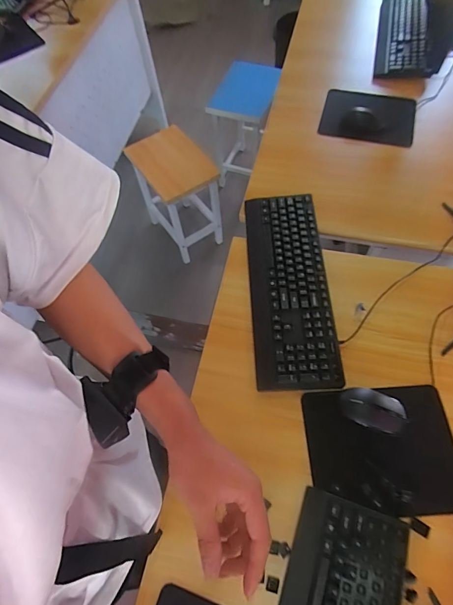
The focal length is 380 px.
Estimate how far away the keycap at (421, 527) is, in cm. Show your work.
Edges: (410, 521), (429, 534)
Actual size ≈ 3.5 cm
Size in pixels = √((429 − 410)² + (534 − 521)²) = 23 px
Distance = focal length × actual size / size in pixels = 380 × 3.5 / 23 = 57.8 cm
